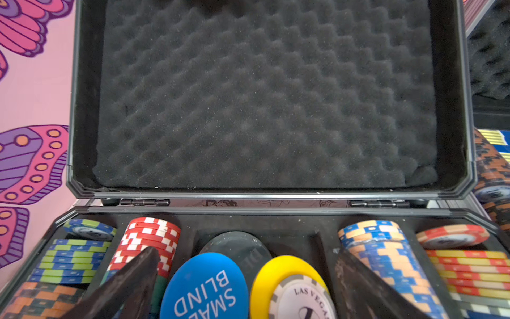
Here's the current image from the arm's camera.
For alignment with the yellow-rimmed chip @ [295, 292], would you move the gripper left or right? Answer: Right!
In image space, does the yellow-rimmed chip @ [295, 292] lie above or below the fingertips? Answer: The yellow-rimmed chip @ [295, 292] appears below the fingertips in the camera image.
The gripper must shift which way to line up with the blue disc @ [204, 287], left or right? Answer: The blue disc @ [204, 287]? left.
